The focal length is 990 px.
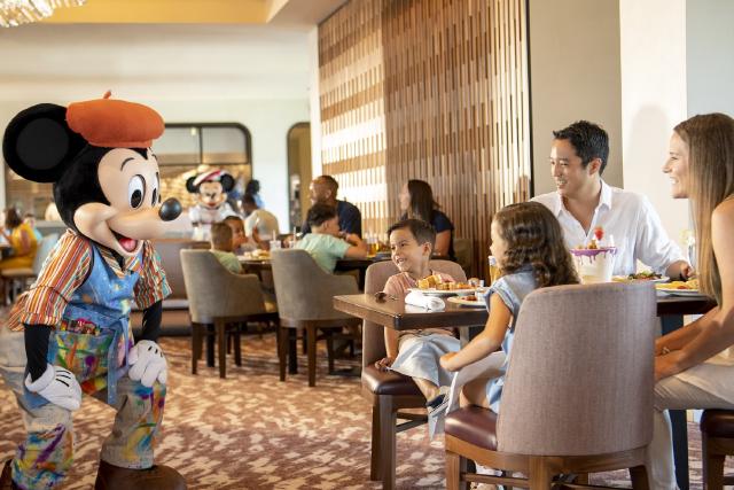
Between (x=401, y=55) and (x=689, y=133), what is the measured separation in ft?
18.7

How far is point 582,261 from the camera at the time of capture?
2.96 meters

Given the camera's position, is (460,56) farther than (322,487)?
Yes

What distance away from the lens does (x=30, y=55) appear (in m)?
12.5

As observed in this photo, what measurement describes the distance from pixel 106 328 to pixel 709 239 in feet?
6.09

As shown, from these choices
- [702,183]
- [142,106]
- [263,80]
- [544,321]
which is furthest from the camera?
[263,80]

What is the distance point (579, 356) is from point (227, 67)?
1219cm

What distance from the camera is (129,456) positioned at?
329cm

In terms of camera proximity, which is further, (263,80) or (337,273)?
(263,80)

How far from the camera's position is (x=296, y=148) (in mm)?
17859

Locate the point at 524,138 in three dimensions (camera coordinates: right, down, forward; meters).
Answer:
(1.02, -0.69, 6.44)

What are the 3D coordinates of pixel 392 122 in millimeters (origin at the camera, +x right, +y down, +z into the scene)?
(225, -1071, 8680)

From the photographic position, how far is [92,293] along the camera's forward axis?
10.2 ft

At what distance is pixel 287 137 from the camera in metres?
17.6

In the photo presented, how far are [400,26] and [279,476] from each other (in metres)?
5.31

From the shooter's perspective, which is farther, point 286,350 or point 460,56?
point 460,56

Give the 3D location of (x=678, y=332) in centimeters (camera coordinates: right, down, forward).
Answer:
(92, 26, 294)

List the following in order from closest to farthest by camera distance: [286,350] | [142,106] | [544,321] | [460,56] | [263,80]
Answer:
1. [544,321]
2. [142,106]
3. [286,350]
4. [460,56]
5. [263,80]

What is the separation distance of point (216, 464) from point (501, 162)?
3.40 meters

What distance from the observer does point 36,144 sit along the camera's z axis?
10.6 feet

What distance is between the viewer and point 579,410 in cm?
233

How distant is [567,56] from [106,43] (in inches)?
274

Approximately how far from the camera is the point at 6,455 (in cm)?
435
